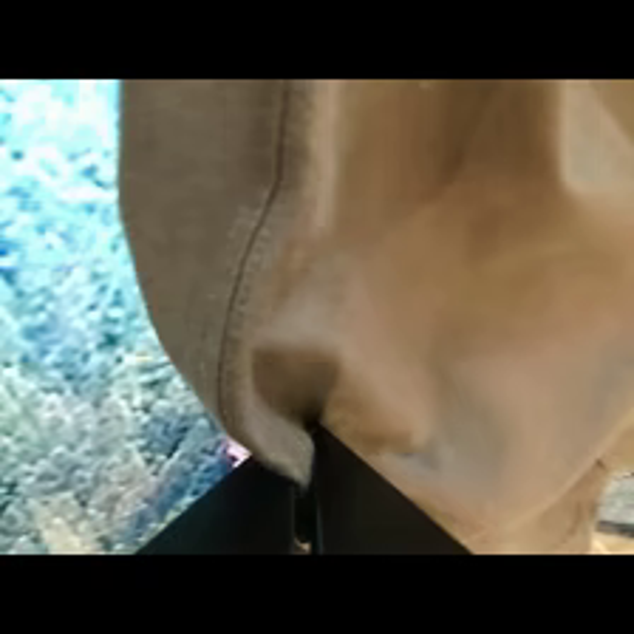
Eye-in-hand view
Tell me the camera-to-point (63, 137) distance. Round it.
13 centimeters.
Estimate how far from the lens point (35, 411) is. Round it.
16 centimeters.
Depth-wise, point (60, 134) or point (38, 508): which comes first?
Point (60, 134).
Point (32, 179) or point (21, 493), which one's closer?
Point (32, 179).
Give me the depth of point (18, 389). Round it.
15 centimeters.
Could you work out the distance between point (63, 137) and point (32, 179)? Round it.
1 centimeter.
